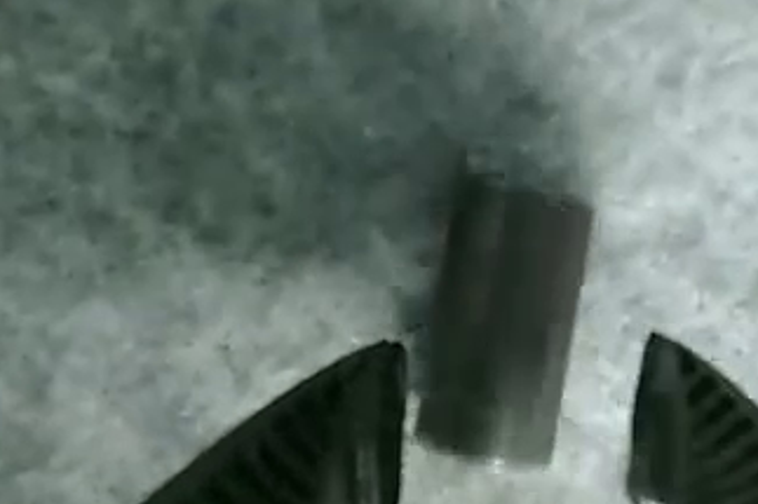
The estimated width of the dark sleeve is 1.8 cm.
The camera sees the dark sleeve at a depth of 13.0 cm.
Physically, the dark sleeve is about 3.3 cm in length.
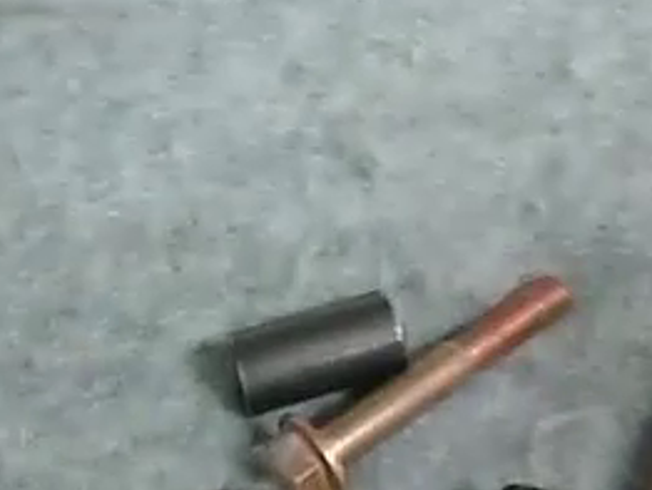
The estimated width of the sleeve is 1.7 cm.
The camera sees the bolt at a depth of 21.6 cm.
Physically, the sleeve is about 3.4 cm in length.
